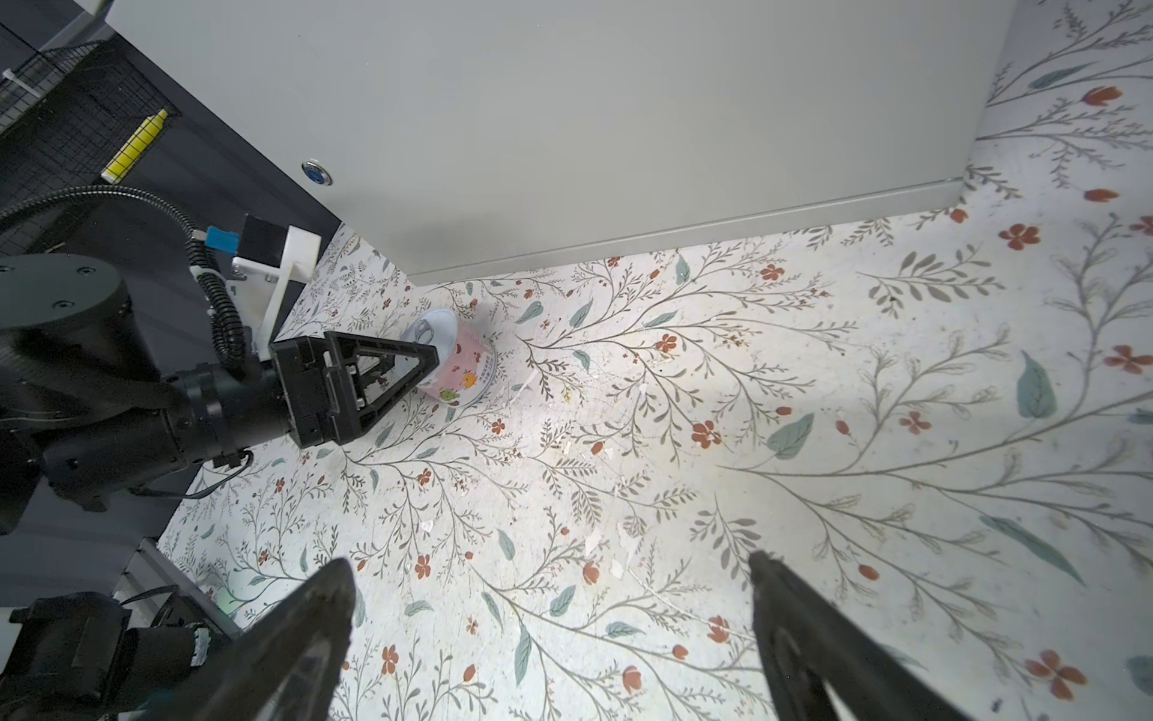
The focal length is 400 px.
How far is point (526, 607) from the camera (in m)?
0.280
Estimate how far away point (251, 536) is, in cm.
47.8
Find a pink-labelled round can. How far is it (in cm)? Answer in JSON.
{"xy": [458, 381], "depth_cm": 36.4}
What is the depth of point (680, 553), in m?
0.248
